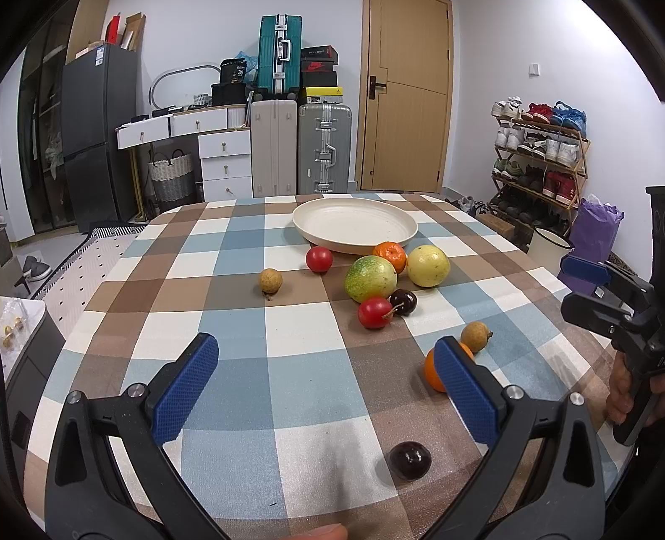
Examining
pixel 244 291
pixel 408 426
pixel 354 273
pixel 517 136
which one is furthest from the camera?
pixel 517 136

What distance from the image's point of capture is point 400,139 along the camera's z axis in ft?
6.82

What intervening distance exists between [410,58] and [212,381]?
256.7 cm

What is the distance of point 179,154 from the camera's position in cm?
170.3

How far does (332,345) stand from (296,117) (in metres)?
1.58

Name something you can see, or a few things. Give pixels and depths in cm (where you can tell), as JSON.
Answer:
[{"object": "yellow fruit", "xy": [428, 265], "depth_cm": 26.3}, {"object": "longan", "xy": [270, 281], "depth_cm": 25.6}, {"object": "tangerine", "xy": [390, 256]}, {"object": "green-yellow fruit", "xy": [371, 278], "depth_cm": 23.4}, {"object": "empty cream plate", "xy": [354, 225], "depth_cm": 42.5}, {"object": "shoe rack", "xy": [538, 153]}]

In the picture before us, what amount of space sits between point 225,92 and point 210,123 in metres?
0.23

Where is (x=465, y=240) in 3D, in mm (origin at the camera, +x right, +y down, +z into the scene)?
(237, -50, 414)

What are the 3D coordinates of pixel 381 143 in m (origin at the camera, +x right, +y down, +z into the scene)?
(0.445, -1.119, 2.067)

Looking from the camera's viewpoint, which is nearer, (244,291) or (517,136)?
(244,291)

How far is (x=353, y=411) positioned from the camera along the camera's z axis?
0.16 metres

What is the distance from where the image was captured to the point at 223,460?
119mm

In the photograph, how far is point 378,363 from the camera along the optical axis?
0.652ft

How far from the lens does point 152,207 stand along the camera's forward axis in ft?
5.18

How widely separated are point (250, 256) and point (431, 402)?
272 mm

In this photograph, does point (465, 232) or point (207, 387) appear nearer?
point (207, 387)

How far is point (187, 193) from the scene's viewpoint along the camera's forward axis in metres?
1.55

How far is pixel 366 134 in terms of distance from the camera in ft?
6.55
